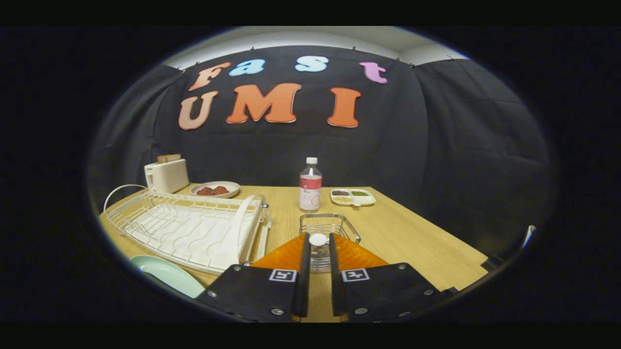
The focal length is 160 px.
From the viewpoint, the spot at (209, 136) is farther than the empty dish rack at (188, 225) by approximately 14 inches.
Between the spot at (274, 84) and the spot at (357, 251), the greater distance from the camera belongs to the spot at (274, 84).
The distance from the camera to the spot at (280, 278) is 3 inches.
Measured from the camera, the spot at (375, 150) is 28 inches away.
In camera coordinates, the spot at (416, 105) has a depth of 25 inches.
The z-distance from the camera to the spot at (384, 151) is 27 inches.
